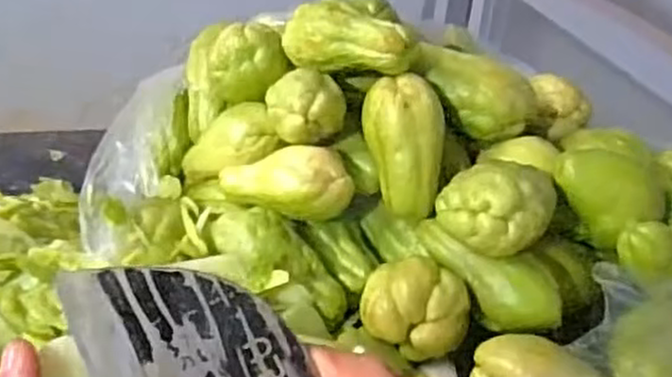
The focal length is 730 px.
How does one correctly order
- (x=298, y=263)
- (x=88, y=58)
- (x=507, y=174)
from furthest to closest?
(x=88, y=58) > (x=298, y=263) > (x=507, y=174)

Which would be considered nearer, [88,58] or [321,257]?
[321,257]

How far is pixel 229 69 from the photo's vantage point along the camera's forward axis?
0.640 metres

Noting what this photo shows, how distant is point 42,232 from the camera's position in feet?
1.938

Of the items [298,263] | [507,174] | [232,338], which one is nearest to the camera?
[232,338]

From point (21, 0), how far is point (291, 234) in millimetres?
1212

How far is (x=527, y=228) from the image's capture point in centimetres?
51.5

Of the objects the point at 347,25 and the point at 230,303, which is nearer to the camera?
the point at 230,303

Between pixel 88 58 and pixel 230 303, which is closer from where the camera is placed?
pixel 230 303

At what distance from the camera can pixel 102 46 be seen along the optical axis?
1.622 metres

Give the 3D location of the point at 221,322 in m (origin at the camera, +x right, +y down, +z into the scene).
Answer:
(-0.047, 0.055, 0.296)

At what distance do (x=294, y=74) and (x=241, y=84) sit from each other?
8.2cm

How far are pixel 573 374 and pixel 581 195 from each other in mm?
155

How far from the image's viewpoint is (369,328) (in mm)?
535

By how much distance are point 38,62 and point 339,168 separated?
1222 mm

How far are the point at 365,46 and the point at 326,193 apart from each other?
0.121 meters

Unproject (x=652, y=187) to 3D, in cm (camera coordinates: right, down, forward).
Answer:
(23.8, -0.1, 56.0)

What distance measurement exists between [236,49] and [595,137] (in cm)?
33.9

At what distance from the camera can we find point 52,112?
162.3 centimetres

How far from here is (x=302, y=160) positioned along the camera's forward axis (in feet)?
1.899

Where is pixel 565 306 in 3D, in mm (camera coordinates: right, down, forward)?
(170, 88, 547)

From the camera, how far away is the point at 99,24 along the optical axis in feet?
5.276

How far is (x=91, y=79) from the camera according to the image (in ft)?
5.382
